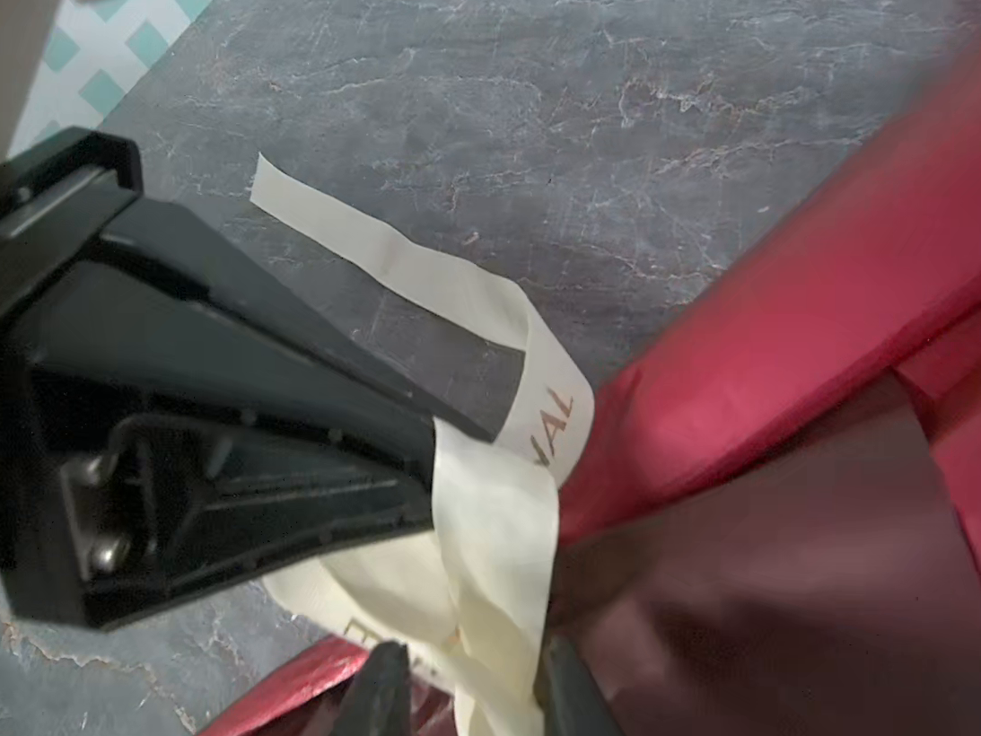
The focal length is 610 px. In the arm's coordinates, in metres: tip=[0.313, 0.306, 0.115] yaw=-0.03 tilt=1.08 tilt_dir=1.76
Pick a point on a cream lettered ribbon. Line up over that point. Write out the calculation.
Cream lettered ribbon: at (451, 590)
Going straight down, the gripper lands at: (522, 696)
Error right in the image: about -0.012 m
Error up in the image: about 0.018 m
Image right, in the arm's axes = (cos(yaw), sin(yaw)) = (cos(-0.03), sin(-0.03)) = (1.000, -0.030)
Image up, in the arm's axes = (-sin(yaw), cos(yaw)) = (0.030, 1.000)
Move = error right * image right + error up * image up = -0.012 * (1.000, -0.030) + 0.018 * (0.030, 1.000) = (-0.011, 0.018) m
Goal = tip + move = (0.313, 0.306) + (-0.011, 0.018) = (0.302, 0.324) m
Length of the move = sqrt((-0.011)^2 + 0.018^2) = 0.021 m
Lined up before the move (within 0.02 m)? 0.021 >= 0.02, so no
